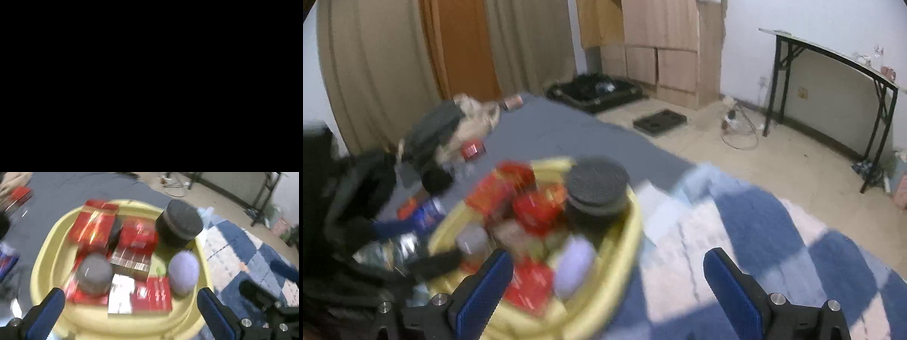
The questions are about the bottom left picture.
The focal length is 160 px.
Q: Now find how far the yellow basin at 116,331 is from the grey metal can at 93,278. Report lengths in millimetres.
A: 69mm
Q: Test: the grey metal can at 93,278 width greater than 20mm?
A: yep
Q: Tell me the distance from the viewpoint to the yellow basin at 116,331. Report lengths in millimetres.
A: 163mm
